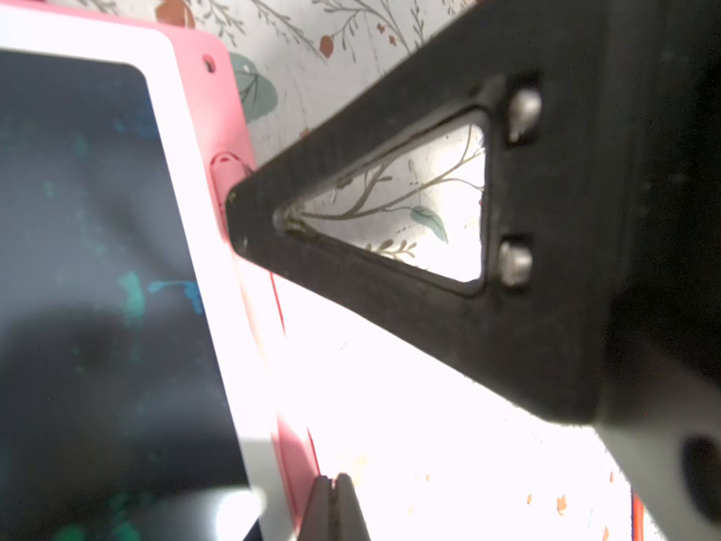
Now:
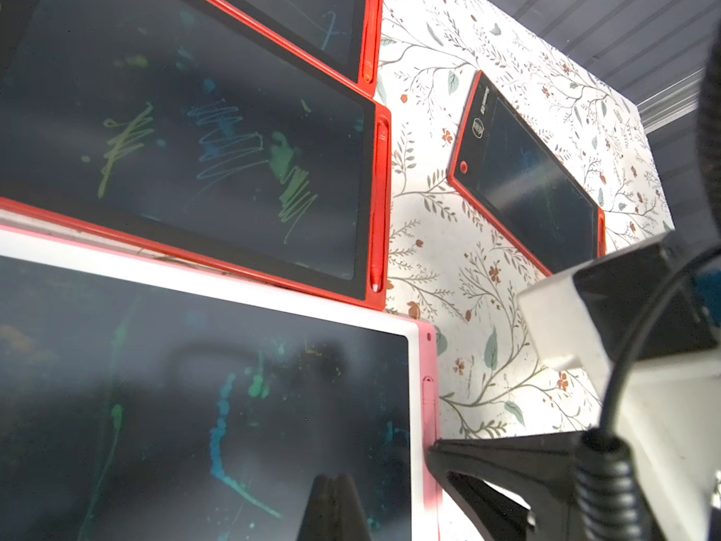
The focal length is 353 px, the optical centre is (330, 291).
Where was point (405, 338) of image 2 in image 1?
[133, 70]
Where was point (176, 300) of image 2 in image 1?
out of view
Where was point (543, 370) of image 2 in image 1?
[478, 156]
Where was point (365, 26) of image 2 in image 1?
out of view
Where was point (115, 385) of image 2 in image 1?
out of view
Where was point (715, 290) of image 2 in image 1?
moved
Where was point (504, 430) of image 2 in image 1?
[412, 255]
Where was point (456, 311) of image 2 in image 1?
[297, 32]
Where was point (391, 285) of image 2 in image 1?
out of view
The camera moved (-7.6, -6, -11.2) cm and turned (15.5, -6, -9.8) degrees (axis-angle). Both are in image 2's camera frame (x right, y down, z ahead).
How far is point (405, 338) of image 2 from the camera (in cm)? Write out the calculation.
Same point in image 1: (133, 70)
Lens distortion: small, but non-square pixels can throw off triangulation
Depth by eye ≈ 21.4 cm
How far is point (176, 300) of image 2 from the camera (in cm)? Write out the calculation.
Same point in image 1: out of view, so can't triangulate
Depth by eye ≈ 15.7 cm
